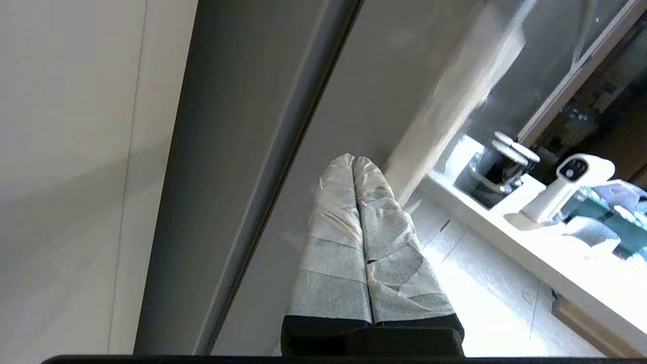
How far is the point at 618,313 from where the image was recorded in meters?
0.549
